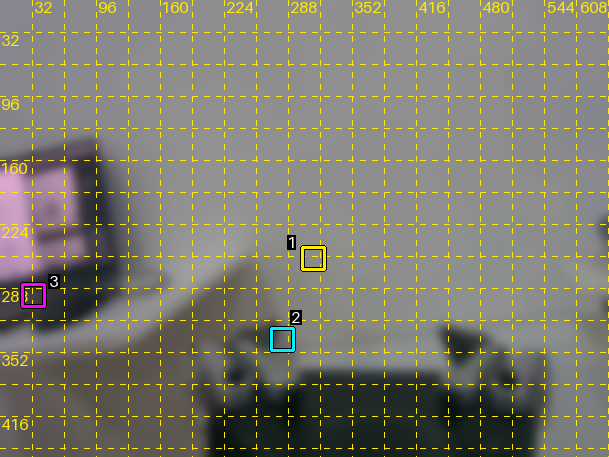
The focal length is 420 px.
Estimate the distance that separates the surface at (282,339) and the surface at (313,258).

I get 171 mm.

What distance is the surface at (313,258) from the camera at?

It's 744 mm away.

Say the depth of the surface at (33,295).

Looks like 724 mm.

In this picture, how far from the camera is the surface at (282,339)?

The surface at (282,339) sits about 788 mm away.

